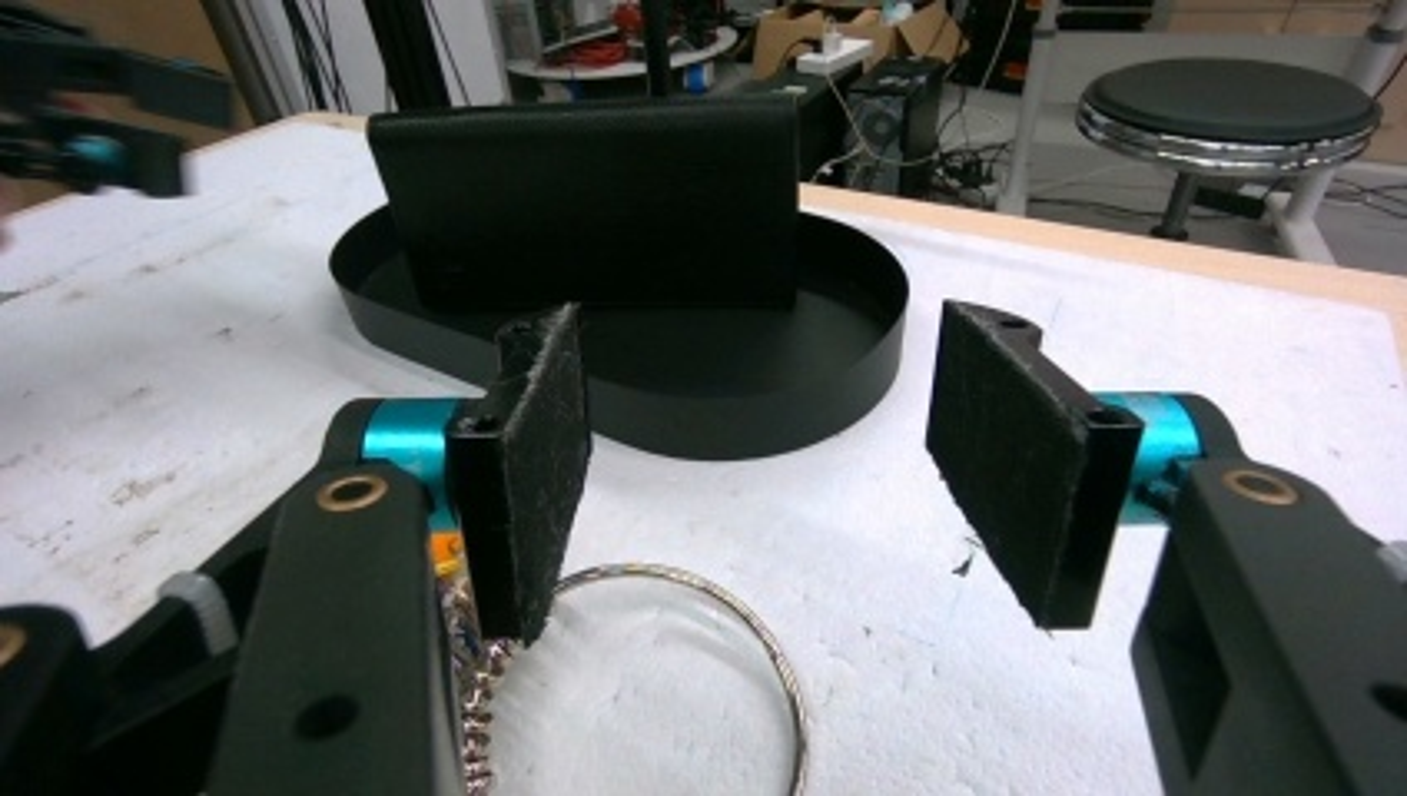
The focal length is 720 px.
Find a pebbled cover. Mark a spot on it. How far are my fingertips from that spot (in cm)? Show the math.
Where the fingertips would meet: at (760, 439), depth ~ 11.2 cm
Pebbled cover: at (592, 203), depth ~ 32.1 cm
Ahead = object depth - fingertip depth = 32.1 - 11.2 = 20.9 cm
Right of the fingertips ~ -5.8 cm
Down from the fingertips ~ -9.3 cm
Total distance = sqrt(ahead**2 + right**2 + down**2) = sqrt(20.9**2 + (-5.8)**2 + (-9.3)**2) = 23.6 cm
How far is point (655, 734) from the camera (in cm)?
18.7
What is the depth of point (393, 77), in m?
1.368
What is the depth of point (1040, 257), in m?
0.365
